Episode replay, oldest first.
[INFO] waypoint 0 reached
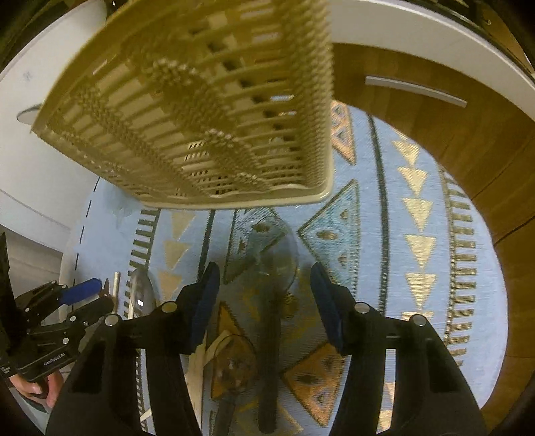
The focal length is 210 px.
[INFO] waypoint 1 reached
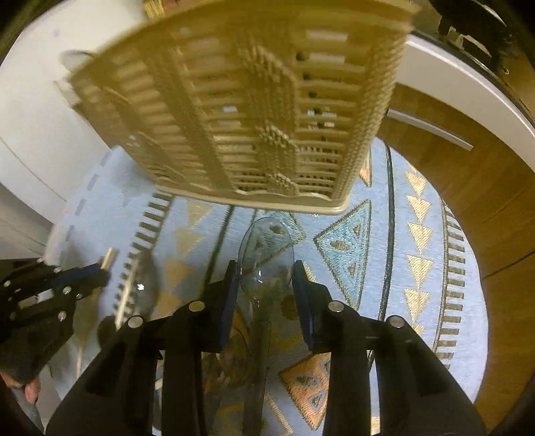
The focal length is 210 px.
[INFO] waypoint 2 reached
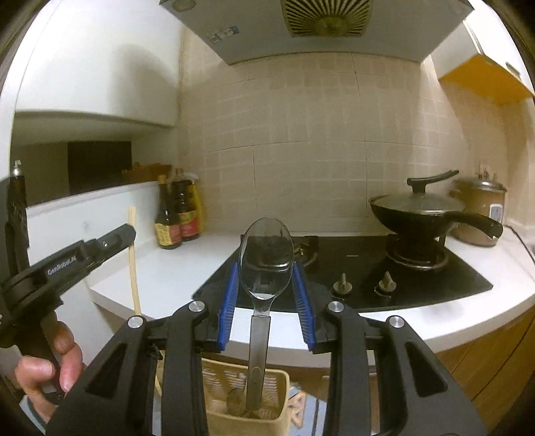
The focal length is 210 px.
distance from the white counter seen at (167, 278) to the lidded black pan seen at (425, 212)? 0.659 meters
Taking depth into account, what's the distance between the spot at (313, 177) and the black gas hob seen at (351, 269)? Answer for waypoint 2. 0.420 meters
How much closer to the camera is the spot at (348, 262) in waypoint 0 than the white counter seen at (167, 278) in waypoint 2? 0.363 meters
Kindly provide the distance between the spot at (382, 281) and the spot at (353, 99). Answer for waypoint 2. 0.680 meters
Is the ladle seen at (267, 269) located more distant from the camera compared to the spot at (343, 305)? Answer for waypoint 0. yes
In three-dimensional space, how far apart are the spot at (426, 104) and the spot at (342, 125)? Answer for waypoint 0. 0.145 meters
